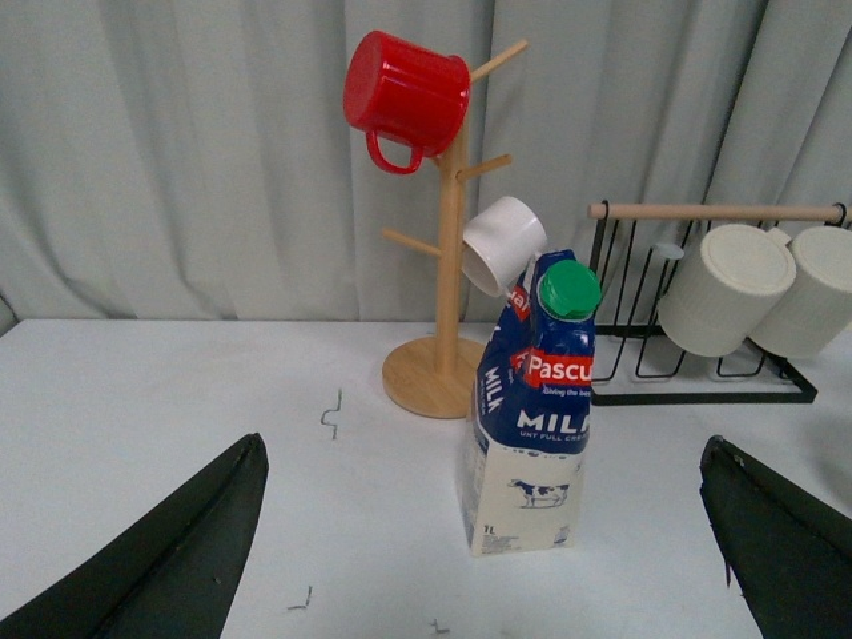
required lateral move for the cup @ (406,92)	Left.
the small white mug @ (728,282) forward offset from the gripper tips along the gripper's pointing direction	29.8 cm.
sideways move to the green cap	Right by 6.5 cm.
fingertip-to-wooden mug tree distance	42.5 cm.
range to the green cap	27.2 cm.
